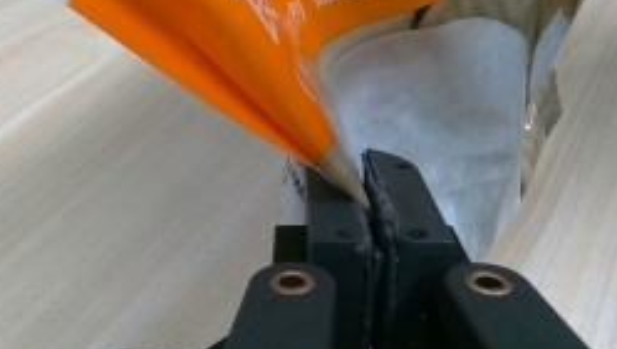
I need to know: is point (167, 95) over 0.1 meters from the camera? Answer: yes
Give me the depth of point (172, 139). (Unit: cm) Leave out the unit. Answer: 19.6
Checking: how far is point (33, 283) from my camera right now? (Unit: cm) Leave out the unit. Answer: 15.8
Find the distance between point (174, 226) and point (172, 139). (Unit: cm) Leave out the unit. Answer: 3.7
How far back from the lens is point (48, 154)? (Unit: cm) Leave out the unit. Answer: 18.5
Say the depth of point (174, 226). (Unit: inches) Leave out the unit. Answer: 6.9
